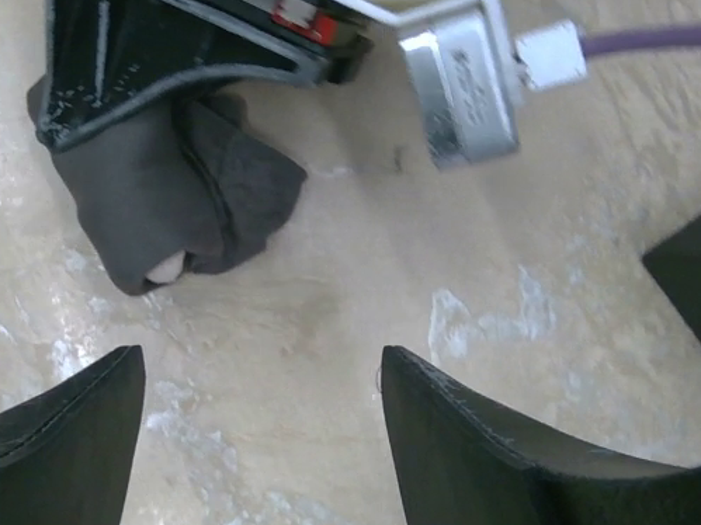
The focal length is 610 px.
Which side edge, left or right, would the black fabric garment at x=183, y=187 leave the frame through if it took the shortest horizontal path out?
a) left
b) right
a
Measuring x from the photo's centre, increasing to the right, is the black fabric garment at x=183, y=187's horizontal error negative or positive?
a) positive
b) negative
b
